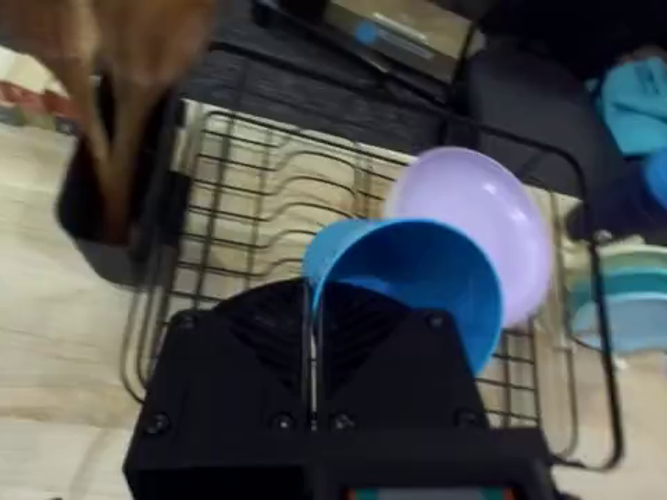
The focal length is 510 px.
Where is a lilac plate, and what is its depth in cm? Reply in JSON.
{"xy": [502, 222], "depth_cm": 52.2}
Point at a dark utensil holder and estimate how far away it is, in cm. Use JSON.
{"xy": [106, 207], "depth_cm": 34.7}
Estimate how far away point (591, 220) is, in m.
0.513
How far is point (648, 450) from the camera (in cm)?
54.0
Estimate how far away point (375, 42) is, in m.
1.553
